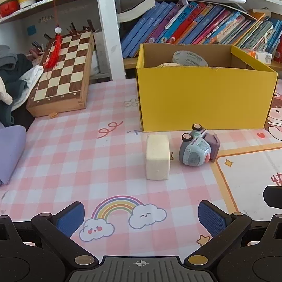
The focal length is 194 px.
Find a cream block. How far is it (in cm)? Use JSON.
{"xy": [158, 157], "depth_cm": 23.8}
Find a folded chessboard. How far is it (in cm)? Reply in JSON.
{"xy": [62, 74], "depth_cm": 42.2}
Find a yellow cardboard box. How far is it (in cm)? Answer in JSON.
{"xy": [204, 102], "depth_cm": 29.4}
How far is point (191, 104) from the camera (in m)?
0.299
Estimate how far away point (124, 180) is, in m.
0.269
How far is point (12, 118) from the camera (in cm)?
36.5
